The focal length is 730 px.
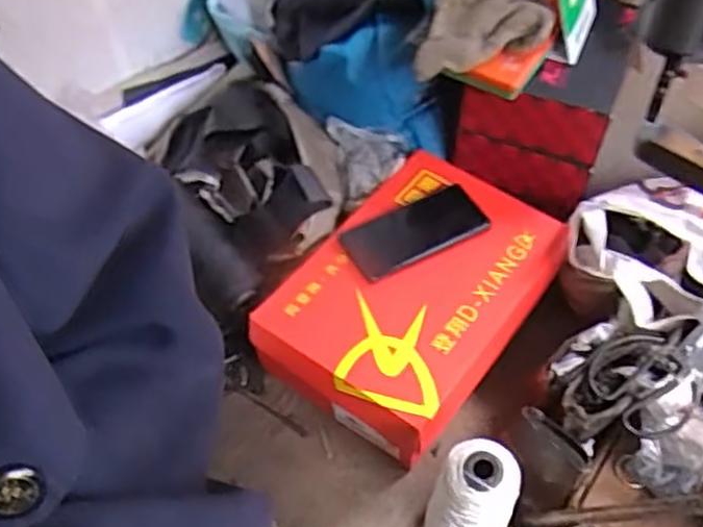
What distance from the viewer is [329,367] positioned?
0.70 m

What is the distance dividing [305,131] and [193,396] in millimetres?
556

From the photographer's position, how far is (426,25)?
0.81m

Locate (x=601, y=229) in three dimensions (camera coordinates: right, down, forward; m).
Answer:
(0.262, -0.035, 0.753)

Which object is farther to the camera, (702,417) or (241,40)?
(241,40)

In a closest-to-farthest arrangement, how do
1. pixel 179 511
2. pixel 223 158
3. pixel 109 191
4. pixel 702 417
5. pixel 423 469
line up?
pixel 179 511 < pixel 109 191 < pixel 702 417 < pixel 423 469 < pixel 223 158

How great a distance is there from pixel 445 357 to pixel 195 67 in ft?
1.67

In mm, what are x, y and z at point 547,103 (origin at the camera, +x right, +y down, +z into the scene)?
(204, -166, 759)

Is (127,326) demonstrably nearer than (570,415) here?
Yes

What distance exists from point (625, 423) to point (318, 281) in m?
0.33

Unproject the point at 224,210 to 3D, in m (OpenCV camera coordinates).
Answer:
(-0.137, -0.056, 0.817)

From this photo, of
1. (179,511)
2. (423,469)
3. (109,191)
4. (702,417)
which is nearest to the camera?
(179,511)

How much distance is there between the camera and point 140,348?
0.984 ft

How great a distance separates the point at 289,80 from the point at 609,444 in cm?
53.1

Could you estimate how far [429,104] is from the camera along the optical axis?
836mm

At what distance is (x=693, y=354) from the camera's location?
2.251ft

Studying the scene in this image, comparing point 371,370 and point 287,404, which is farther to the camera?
point 287,404

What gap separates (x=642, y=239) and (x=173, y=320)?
67.0 cm

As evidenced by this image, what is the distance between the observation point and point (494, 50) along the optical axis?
0.76 m

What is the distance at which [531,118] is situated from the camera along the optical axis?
78.3 centimetres

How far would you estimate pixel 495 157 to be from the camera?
837mm

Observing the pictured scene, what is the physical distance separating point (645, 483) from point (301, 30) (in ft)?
1.97

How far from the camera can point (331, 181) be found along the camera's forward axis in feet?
2.69
